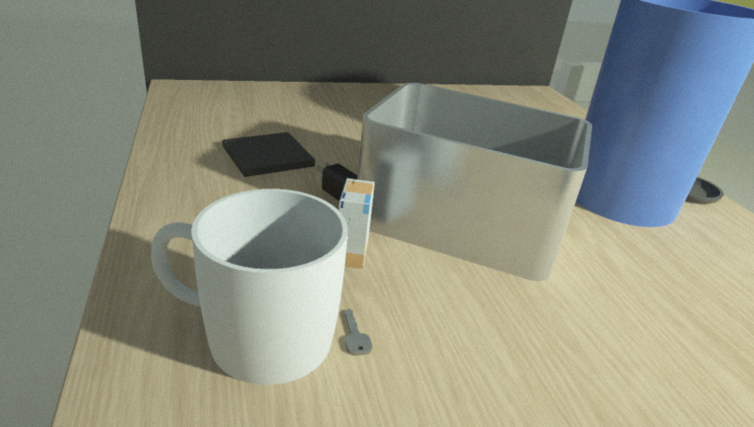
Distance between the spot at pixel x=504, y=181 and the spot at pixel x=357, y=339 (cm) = 17.8
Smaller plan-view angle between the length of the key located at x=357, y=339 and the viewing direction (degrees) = 17
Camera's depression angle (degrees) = 31
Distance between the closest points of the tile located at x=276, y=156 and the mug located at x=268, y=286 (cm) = 20.5
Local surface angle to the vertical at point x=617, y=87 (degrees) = 1
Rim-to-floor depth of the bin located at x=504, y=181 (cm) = 10.6
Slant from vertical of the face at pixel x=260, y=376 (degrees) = 7
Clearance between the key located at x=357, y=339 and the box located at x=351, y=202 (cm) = 5.7
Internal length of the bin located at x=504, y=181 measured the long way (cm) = 18.8
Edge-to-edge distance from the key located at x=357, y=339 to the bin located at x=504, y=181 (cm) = 11.5
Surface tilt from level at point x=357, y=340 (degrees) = 0
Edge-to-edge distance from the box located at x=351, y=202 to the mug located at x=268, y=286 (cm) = 5.3
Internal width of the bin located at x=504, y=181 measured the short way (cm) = 13.2
